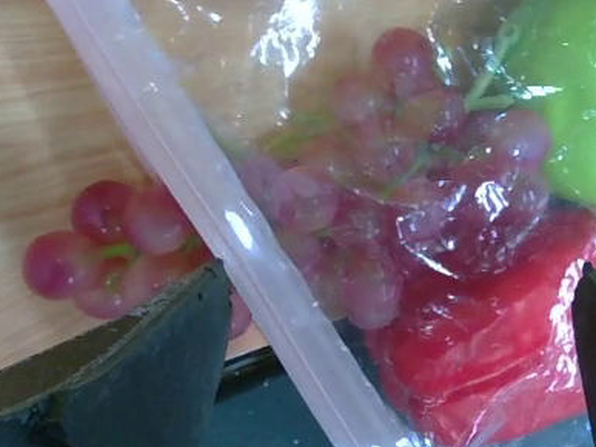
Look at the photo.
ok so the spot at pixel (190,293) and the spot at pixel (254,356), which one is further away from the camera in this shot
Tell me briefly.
The spot at pixel (254,356) is further.

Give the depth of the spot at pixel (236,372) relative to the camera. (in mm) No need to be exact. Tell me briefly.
Around 229 mm.

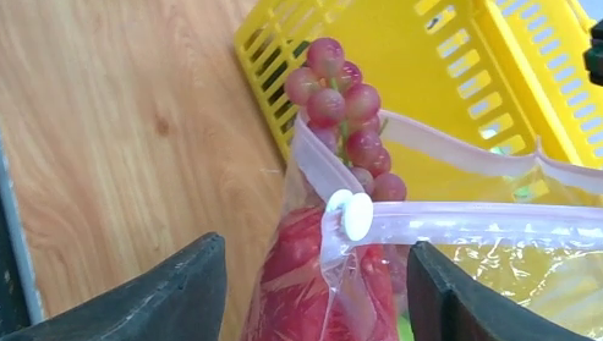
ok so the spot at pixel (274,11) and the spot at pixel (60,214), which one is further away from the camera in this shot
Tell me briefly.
The spot at pixel (274,11) is further.

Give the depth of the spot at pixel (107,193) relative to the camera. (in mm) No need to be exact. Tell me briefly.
Around 353 mm.

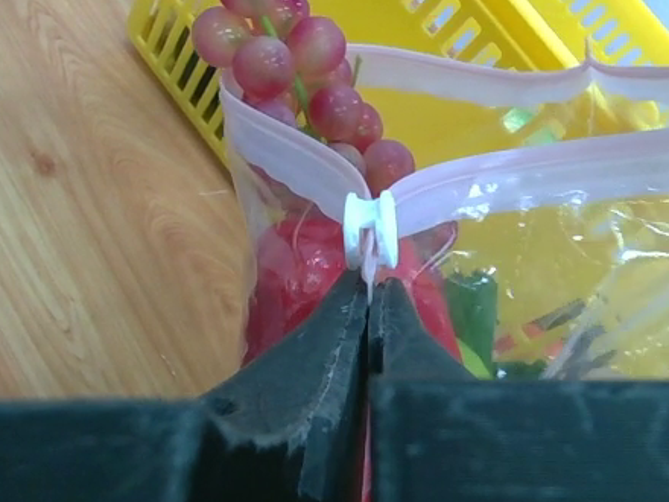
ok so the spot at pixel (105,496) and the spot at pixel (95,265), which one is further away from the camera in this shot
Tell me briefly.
The spot at pixel (95,265) is further.

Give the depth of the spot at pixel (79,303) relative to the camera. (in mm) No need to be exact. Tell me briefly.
Around 343 mm.

